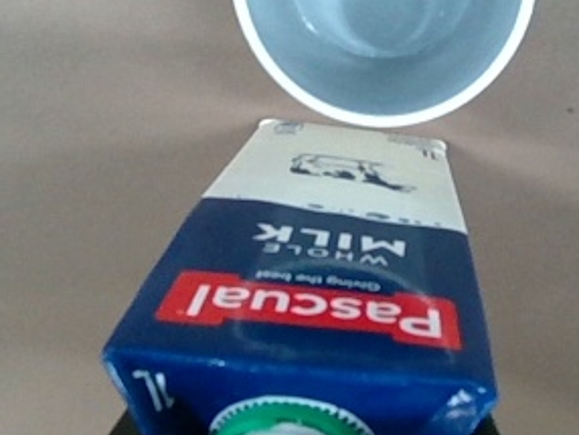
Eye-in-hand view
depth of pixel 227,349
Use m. 0.141 m.
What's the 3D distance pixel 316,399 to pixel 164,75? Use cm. 20.6 cm.
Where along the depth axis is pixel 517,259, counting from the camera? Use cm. 32.5 cm.
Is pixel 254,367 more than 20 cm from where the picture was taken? No.
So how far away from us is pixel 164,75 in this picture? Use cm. 31.7 cm.
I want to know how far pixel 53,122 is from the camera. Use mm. 329 mm.
